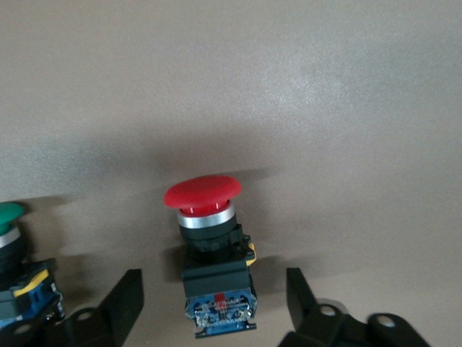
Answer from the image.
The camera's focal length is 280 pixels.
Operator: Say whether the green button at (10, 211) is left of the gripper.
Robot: yes
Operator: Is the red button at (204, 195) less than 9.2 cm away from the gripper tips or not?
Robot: yes
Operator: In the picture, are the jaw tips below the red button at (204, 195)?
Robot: yes
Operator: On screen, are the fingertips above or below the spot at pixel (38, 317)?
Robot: above
